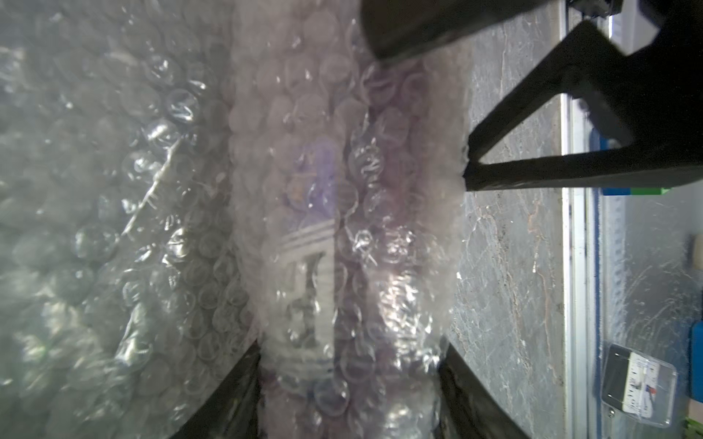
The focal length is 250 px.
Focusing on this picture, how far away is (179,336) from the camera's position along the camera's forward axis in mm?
91

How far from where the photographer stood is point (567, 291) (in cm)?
23.1

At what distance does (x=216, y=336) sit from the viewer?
0.315 feet

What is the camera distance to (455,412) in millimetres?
72

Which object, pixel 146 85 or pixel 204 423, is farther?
pixel 146 85

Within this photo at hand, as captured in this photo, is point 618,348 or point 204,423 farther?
point 618,348

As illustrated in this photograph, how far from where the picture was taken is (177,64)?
0.088 m

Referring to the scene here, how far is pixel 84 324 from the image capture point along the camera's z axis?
7.9cm

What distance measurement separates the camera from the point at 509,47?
18.4 centimetres

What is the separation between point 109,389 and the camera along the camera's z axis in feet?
0.269

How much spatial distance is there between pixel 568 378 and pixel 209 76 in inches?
14.11

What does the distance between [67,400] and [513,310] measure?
24.5cm

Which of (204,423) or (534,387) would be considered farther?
(534,387)

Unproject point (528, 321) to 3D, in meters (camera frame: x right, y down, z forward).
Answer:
(0.146, 0.085, 0.202)

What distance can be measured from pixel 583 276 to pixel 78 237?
1.190 ft

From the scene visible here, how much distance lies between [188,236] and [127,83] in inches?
2.04

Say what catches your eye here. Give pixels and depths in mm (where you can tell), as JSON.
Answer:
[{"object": "wine bottle", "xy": [316, 228]}, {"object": "bubble wrap", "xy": [114, 190], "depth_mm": 81}]

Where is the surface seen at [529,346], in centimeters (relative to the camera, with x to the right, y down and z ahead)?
(14.8, 10.5, 20.3)
